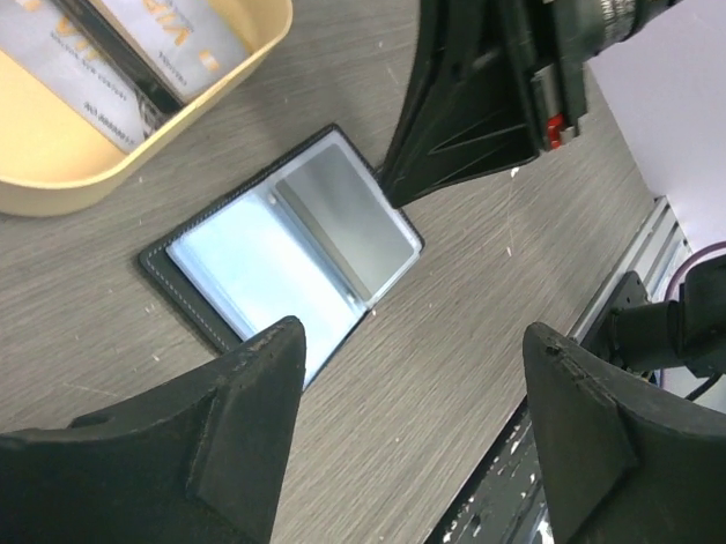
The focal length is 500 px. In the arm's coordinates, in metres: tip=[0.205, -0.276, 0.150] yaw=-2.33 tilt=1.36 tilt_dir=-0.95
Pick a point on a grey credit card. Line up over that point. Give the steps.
Grey credit card: pixel (17, 17)
Spot straight below the gripper: (233, 391)
Offset right in the picture ≈ -0.124 m
Offset up in the picture ≈ 0.143 m
Picture right, in the arm's axes = (cos(yaw), sin(yaw)) = (cos(-2.33), sin(-2.33)) = (-0.688, -0.725)
Picture up, in the arm's axes = (-sin(yaw), cos(yaw)) = (0.725, -0.688)
Move = offset right · picture right + offset up · picture up = -0.124 · (-0.688, -0.725) + 0.143 · (0.725, -0.688) = (0.189, -0.008) m
New position = tip + move = (0.205, -0.276) + (0.189, -0.008) = (0.394, -0.284) m
Distance to move = √(0.189² + (-0.008)²) = 0.189 m
Already lined up (within 0.02 m)? 0.189 ≥ 0.02, so no
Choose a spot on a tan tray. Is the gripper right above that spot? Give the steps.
Tan tray: pixel (23, 159)
Spot straight below the gripper: (233, 391)
Offset right in the picture ≈ -0.105 m
Offset up in the picture ≈ 0.081 m
Picture right, in the arm's axes = (cos(yaw), sin(yaw)) = (cos(-2.33), sin(-2.33)) = (-0.688, -0.725)
Picture up, in the arm's axes = (-sin(yaw), cos(yaw)) = (0.725, -0.688)
Move = offset right · picture right + offset up · picture up = -0.105 · (-0.688, -0.725) + 0.081 · (0.725, -0.688) = (0.131, 0.020) m
New position = tip + move = (0.205, -0.276) + (0.131, 0.020) = (0.336, -0.256) m
Distance to move = √(0.131² + 0.020²) = 0.133 m
Lined up (within 0.02 m)? 0.133 ≥ 0.02, so no
